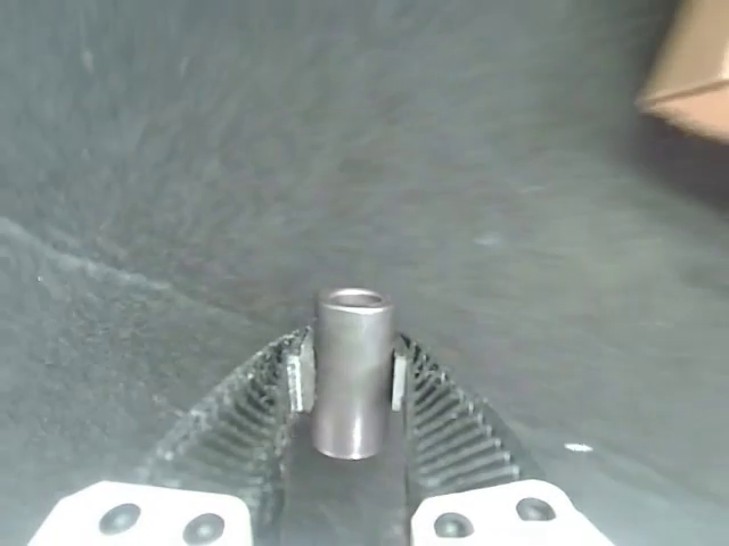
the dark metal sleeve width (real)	0.7 inches
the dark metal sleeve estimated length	1.6 inches
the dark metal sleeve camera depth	4.6 inches
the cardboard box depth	5.2 inches
